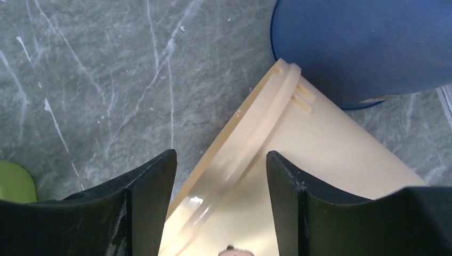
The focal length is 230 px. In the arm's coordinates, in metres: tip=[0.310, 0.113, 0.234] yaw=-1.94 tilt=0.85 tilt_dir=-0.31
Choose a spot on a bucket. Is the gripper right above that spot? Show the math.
Bucket: pixel (288, 121)
Spot straight below the gripper: (238, 135)
Error right in the image ≈ 0.047 m
Error up in the image ≈ 0.022 m
Image right, in the arm's axes = (cos(yaw), sin(yaw)) = (cos(-1.94), sin(-1.94)) = (-0.361, -0.933)
Image up, in the arm's axes = (-sin(yaw), cos(yaw)) = (0.933, -0.361)
Move = error right · image right + error up · image up = 0.047 · (-0.361, -0.933) + 0.022 · (0.933, -0.361) = (0.004, -0.052) m
Goal = tip + move = (0.310, 0.113) + (0.004, -0.052) = (0.314, 0.061) m
Length of the move = √(0.004² + (-0.052)²) = 0.052 m
Lined up (within 0.02 m)? 0.052 ≥ 0.02, so no
